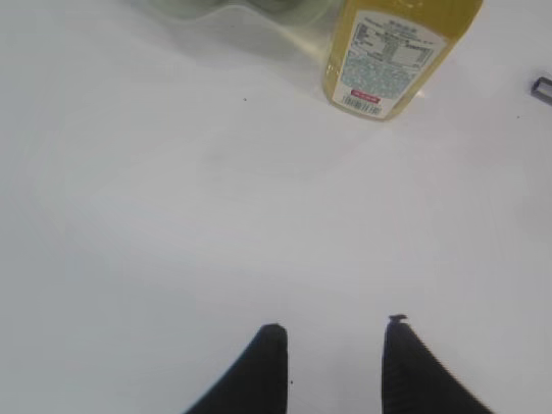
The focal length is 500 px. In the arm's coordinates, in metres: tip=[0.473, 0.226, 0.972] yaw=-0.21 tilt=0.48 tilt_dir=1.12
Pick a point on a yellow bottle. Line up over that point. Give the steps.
Yellow bottle: pixel (391, 43)
Where the gripper would land: (291, 309)
Error right in the image ≈ 0.039 m
Error up in the image ≈ 0.130 m
Image right, in the arm's axes = (cos(yaw), sin(yaw)) = (cos(-0.21), sin(-0.21)) = (0.978, -0.208)
Image up, in the arm's axes = (-sin(yaw), cos(yaw)) = (0.208, 0.978)
Move = error right × image right + error up × image up = 0.039 × (0.978, -0.208) + 0.130 × (0.208, 0.978) = (0.065, 0.119) m
New position = tip + move = (0.473, 0.226) + (0.065, 0.119) = (0.538, 0.345) m
Length of the move = √(0.065² + 0.119²) = 0.136 m
Already lined up (within 0.02 m)? 0.136 ≥ 0.02, so no
